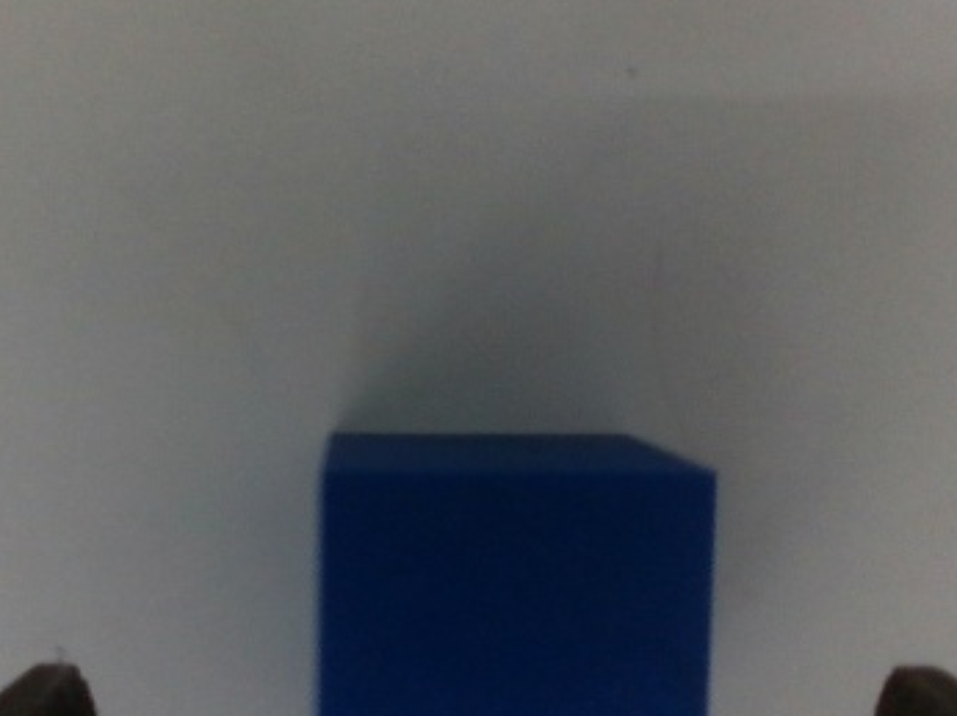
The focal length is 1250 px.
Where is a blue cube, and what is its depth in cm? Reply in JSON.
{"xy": [515, 645], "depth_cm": 15.0}
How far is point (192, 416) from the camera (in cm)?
19.5
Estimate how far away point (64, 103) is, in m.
0.19
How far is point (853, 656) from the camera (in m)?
0.20
